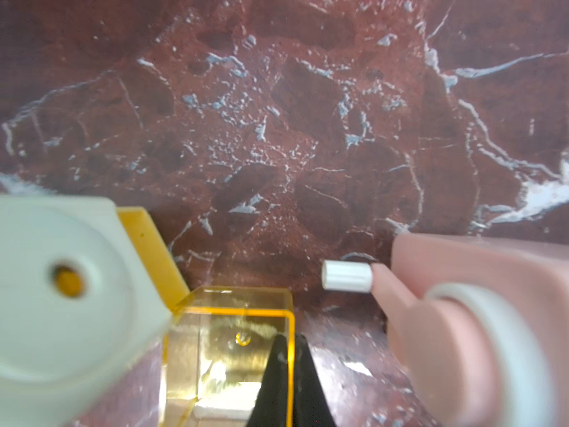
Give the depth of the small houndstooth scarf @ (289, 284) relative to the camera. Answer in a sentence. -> There isn't a small houndstooth scarf in this view.
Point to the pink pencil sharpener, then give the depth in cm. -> (506, 295), 5.4 cm
